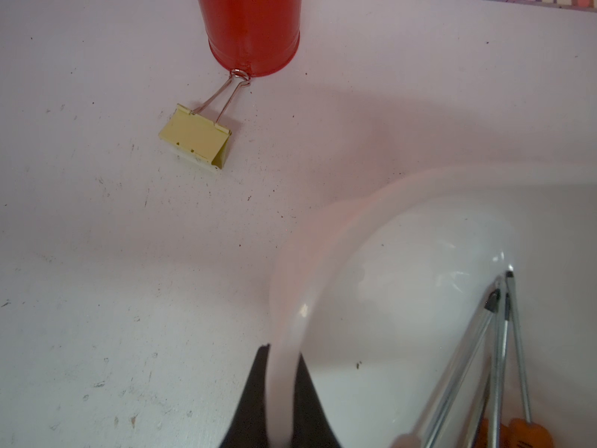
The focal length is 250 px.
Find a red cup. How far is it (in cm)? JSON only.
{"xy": [251, 28], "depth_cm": 20.4}
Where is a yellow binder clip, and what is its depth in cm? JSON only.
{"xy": [198, 137], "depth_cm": 20.2}
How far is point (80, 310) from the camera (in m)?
0.19
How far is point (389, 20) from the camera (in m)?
0.26
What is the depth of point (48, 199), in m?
0.21
